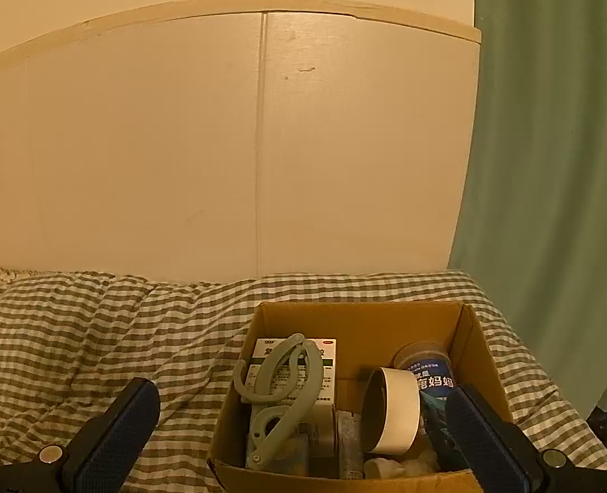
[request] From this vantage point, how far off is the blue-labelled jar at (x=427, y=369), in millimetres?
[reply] approx. 298 millimetres
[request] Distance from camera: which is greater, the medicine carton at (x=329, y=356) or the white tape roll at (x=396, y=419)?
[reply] the medicine carton
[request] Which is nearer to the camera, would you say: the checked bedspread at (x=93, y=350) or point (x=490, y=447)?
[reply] point (x=490, y=447)
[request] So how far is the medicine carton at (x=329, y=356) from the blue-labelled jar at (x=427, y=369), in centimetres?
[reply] approx. 10.1 centimetres
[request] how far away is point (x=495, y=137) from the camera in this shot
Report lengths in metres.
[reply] approx. 0.493 metres
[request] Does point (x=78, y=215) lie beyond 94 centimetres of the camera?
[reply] nope
